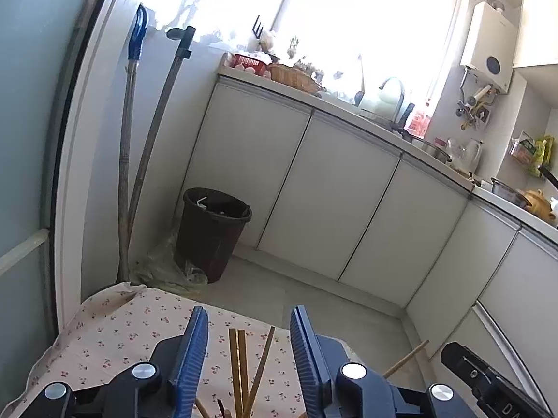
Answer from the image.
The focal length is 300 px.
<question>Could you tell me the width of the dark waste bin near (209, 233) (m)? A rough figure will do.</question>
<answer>0.22</answer>
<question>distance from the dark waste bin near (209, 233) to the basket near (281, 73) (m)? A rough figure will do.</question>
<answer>0.73</answer>
